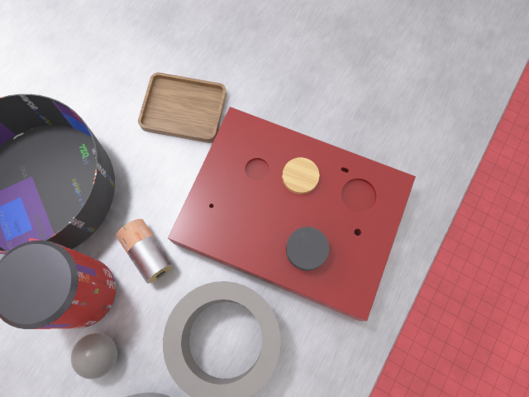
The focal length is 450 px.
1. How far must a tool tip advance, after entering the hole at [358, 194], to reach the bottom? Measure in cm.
roughly 0.6 centimeters
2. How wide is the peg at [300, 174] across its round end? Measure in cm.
roughly 3.9 centimeters
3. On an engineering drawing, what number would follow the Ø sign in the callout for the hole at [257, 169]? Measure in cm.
roughly 2.6 centimeters
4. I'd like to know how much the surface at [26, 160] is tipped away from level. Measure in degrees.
roughly 0°
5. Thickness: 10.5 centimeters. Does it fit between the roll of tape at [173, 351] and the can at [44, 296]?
no
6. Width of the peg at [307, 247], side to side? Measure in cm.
roughly 4.2 centimeters
